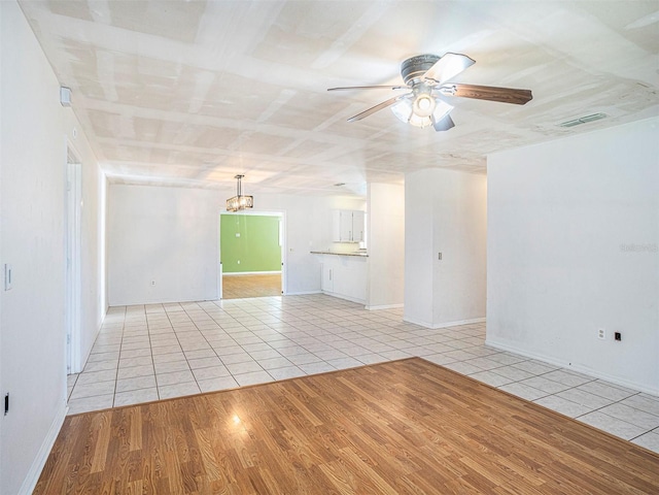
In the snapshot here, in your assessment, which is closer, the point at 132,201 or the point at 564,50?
the point at 564,50

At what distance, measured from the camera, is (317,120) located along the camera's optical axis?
3.26m

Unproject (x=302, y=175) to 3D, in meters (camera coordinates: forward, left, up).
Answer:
(6.06, 0.44, 1.16)

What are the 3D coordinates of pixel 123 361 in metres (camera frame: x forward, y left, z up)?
(3.92, 2.17, -1.19)

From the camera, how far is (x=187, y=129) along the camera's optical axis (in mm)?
3562

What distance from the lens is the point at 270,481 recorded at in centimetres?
199

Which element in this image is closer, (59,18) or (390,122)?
(59,18)

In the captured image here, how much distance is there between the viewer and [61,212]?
257 centimetres

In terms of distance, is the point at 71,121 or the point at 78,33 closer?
the point at 78,33

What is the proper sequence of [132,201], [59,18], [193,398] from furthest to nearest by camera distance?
1. [132,201]
2. [193,398]
3. [59,18]

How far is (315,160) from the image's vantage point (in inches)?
192

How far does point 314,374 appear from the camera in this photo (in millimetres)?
3557

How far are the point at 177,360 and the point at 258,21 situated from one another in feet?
11.1

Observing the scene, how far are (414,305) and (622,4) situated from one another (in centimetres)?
449

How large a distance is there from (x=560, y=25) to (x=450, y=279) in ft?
13.2

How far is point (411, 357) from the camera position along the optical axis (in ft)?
13.5

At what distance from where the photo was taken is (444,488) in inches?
76.5

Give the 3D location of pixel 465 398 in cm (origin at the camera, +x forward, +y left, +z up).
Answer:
(304, -111, -123)

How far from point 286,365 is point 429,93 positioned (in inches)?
112

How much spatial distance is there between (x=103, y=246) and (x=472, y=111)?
5.71m

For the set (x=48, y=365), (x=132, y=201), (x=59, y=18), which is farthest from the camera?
(x=132, y=201)

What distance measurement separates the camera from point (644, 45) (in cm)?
202

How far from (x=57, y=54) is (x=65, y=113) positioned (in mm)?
774
